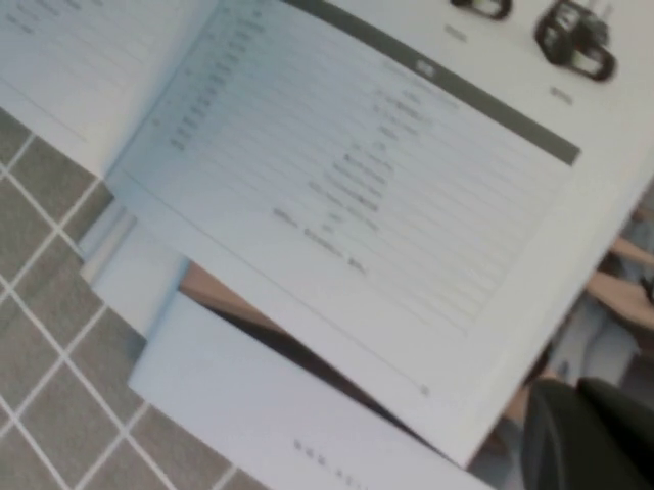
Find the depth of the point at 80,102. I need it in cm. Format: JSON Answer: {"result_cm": 31.0}
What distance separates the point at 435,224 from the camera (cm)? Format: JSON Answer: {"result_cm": 23.8}
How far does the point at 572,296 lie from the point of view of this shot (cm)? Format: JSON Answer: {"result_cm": 23.0}
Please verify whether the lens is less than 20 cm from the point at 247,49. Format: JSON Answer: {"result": false}
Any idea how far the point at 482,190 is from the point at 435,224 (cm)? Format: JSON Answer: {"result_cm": 2.2}
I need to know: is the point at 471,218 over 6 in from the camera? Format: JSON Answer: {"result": true}
